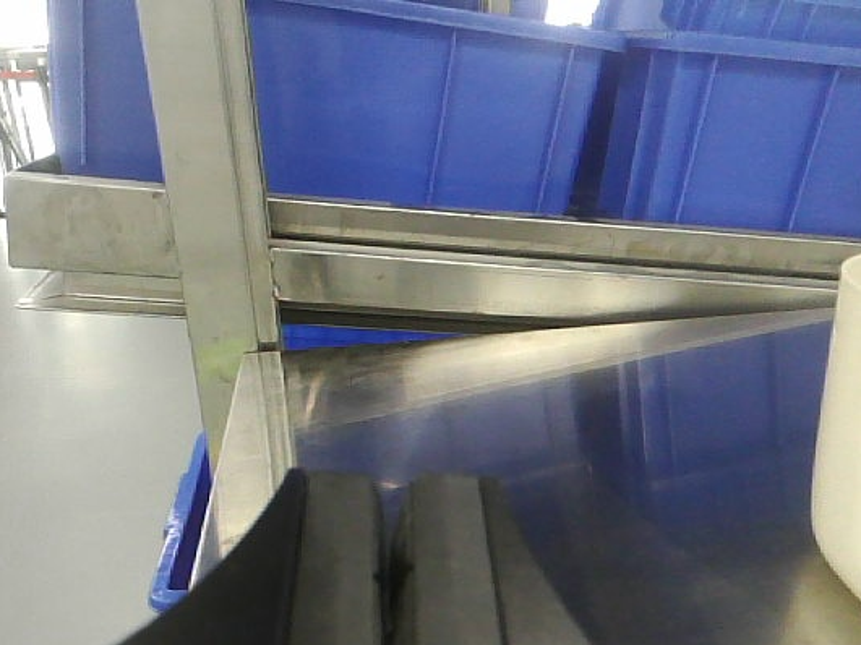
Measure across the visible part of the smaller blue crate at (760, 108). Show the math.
Physical size ≈ 14.5 cm
Edges: (750, 227), (766, 42)
Size in pixels = sqrt((766 - 750)^2 + (227 - 42)^2) = 186 px
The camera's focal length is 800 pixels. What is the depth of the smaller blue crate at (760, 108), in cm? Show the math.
Distance = focal length * physical size / size in pixels = 800 * 14.5 / 186 = 62.4 cm
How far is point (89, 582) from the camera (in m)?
1.838
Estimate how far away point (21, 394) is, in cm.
275.3
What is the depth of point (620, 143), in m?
0.700
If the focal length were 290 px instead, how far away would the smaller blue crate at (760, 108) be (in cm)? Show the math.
Distance = focal length * physical size / size in pixels = 290 * 14.5 / 186 = 22.6 cm
